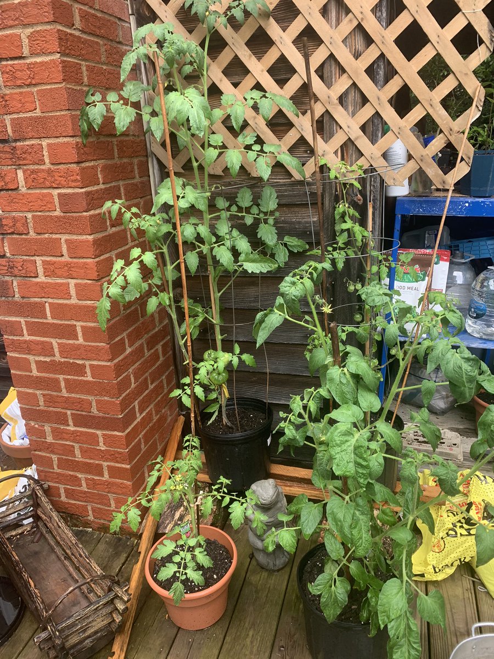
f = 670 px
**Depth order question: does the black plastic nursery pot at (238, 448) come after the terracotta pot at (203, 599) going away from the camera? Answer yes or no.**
yes

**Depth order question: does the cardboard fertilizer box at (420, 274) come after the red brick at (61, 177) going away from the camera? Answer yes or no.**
yes

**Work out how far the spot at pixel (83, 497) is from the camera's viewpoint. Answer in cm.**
around 218.3 centimeters

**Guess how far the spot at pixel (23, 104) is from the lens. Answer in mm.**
around 1803 millimeters

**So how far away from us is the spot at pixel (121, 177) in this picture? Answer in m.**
around 2.000 meters

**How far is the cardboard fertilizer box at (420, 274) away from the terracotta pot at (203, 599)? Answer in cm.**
around 122.7 centimeters

